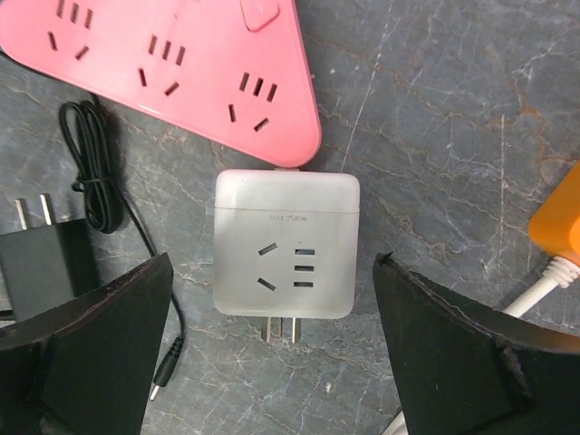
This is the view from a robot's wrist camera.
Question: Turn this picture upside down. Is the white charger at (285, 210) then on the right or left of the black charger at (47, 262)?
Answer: Left

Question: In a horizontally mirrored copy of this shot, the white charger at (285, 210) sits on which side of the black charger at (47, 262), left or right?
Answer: Left

